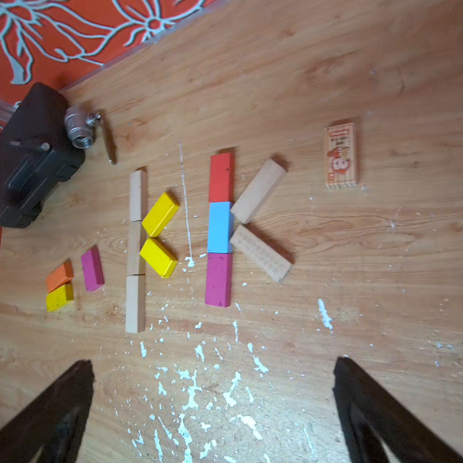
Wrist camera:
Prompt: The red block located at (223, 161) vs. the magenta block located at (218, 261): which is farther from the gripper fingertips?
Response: the red block

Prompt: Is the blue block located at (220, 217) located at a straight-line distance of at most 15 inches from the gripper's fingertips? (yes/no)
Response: yes

